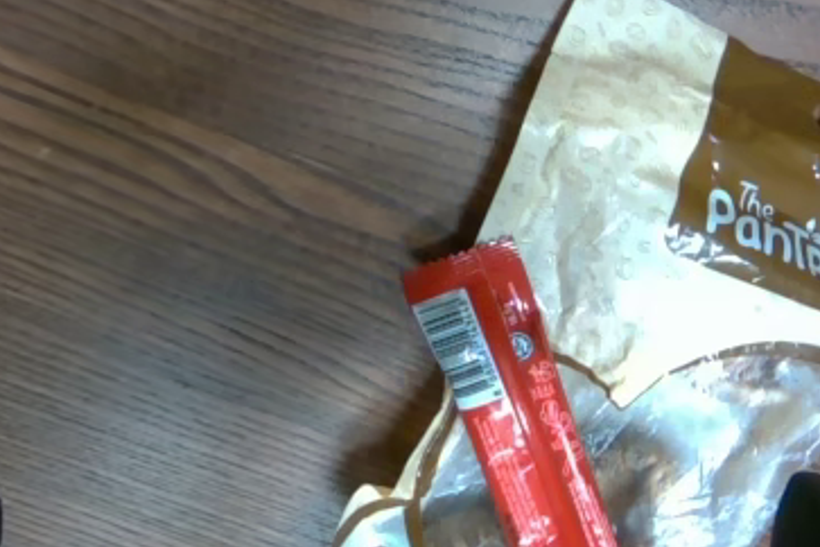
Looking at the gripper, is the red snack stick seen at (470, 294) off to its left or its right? right
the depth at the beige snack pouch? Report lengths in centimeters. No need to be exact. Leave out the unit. 19
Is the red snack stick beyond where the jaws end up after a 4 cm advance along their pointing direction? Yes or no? yes
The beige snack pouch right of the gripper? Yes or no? yes
